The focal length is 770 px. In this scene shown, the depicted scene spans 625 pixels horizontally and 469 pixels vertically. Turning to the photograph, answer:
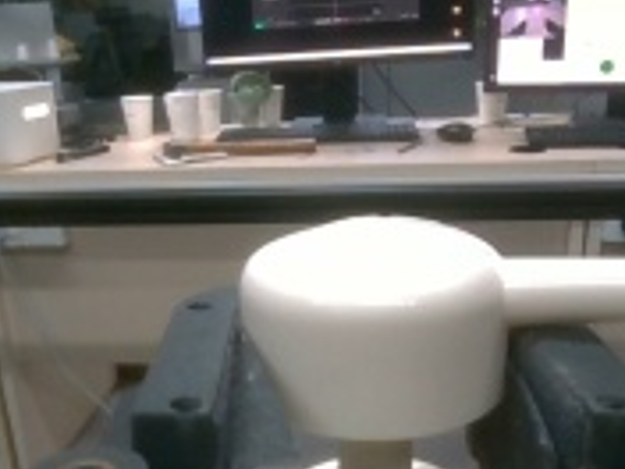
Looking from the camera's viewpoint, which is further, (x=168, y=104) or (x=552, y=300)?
(x=168, y=104)

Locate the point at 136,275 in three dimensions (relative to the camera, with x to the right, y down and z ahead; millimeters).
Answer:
(-346, 82, 1509)

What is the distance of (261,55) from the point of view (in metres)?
1.769

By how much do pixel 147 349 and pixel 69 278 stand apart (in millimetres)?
212

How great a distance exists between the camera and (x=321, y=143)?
161.8cm

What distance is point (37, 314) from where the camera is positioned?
1.571 m

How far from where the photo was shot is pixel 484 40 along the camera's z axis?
66.61 inches

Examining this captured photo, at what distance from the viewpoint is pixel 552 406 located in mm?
81

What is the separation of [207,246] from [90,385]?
25.86 inches

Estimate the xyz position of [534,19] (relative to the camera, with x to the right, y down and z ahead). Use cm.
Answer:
(45.5, -43.8, 163.2)

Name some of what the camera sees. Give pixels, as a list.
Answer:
- wooden counter (257,172)

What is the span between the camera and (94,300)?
154.1cm

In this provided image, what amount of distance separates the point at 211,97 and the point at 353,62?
332mm

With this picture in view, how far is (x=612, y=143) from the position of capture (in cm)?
148.5

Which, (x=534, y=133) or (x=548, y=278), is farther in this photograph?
(x=534, y=133)

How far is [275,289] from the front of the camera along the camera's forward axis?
0.286 feet

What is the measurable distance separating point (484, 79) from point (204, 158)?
64.0 centimetres

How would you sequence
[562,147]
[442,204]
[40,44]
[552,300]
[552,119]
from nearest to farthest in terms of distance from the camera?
1. [552,300]
2. [442,204]
3. [562,147]
4. [552,119]
5. [40,44]
